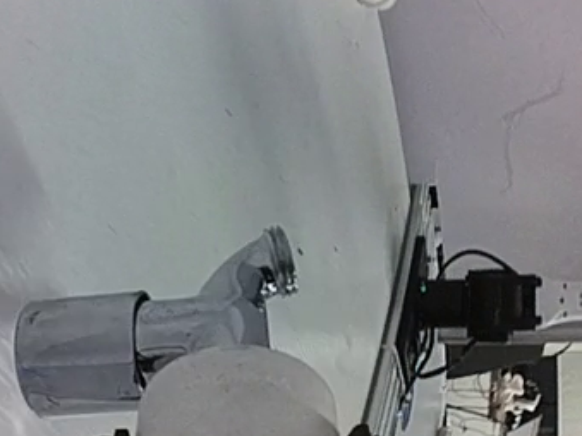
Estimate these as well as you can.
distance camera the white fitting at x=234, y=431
Roughly 8.4 cm.

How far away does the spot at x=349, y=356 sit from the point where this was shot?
Roughly 49.8 cm.

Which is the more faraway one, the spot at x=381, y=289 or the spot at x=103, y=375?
The spot at x=381, y=289.

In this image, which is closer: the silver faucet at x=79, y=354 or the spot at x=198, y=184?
The silver faucet at x=79, y=354.

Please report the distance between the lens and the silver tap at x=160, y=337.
Roughly 13.2 cm.

